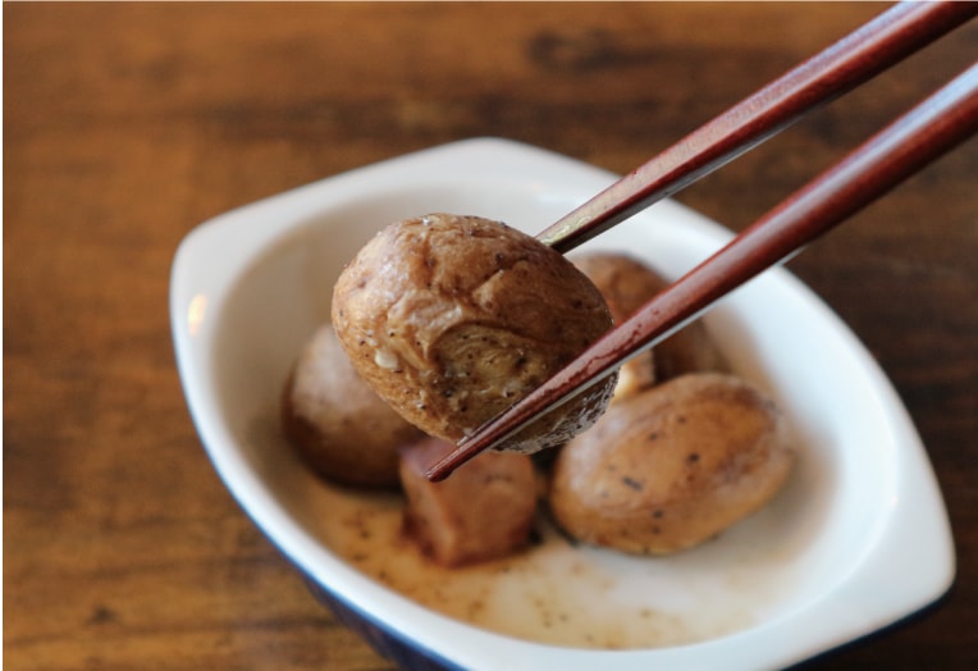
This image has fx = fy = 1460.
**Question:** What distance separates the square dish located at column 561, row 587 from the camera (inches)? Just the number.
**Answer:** 11.6

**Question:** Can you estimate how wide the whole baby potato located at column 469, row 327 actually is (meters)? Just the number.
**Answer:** 0.031

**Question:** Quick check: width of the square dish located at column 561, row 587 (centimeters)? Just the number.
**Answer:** 9.9

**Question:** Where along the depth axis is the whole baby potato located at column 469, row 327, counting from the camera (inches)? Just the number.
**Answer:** 7.9

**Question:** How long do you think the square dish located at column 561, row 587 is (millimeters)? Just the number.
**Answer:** 164

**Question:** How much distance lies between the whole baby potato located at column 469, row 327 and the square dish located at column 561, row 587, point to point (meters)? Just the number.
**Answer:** 0.108

